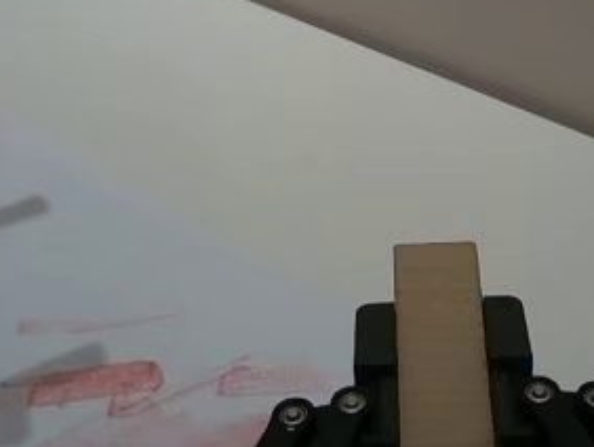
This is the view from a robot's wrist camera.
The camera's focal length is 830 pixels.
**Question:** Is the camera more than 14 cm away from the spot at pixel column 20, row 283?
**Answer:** Yes.

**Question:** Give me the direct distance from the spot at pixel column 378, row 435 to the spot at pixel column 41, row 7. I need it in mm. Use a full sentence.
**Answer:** As the crow flies, the spot at pixel column 378, row 435 to the spot at pixel column 41, row 7 is 388 mm.

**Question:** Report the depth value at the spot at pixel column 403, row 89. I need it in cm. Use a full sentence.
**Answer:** In camera coordinates, the spot at pixel column 403, row 89 has a depth of 41.0 cm.

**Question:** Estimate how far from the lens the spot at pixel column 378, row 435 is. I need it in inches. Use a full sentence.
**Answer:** The camera is separated from the spot at pixel column 378, row 435 by 5.9 in.

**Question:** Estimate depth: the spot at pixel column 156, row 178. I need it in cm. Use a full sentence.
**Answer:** The spot at pixel column 156, row 178 has a depth from the camera of 37.0 cm.

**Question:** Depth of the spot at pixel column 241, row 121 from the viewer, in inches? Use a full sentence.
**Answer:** The spot at pixel column 241, row 121 is at a depth of 15.6 in.

